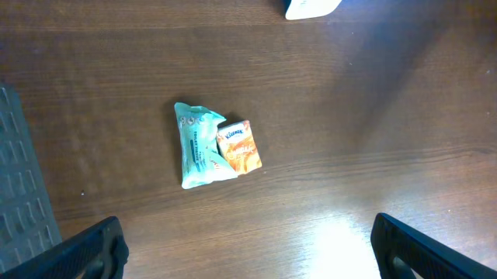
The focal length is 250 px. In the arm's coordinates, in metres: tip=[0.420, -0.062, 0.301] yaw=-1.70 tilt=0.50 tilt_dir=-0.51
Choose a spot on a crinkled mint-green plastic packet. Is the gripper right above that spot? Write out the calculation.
Crinkled mint-green plastic packet: at (206, 167)
Spot straight below the gripper: (210, 164)
Offset right in the picture ≈ -0.006 m
Offset up in the picture ≈ -0.005 m
Picture right, in the arm's axes = (cos(yaw), sin(yaw)) = (cos(-1.70), sin(-1.70)) = (-0.129, -0.992)
Picture up, in the arm's axes = (-sin(yaw), cos(yaw)) = (0.992, -0.129)
Move = offset right × picture right + offset up × picture up = -0.006 × (-0.129, -0.992) + (-0.005) × (0.992, -0.129) = (-0.004, 0.007) m
Goal = tip + move = (0.420, -0.062) + (-0.004, 0.007) = (0.416, -0.055) m
Length of the move = √((-0.004)² + 0.007²) = 0.008 m
Lined up (within 0.02 m)? 0.008 < 0.02, so yes
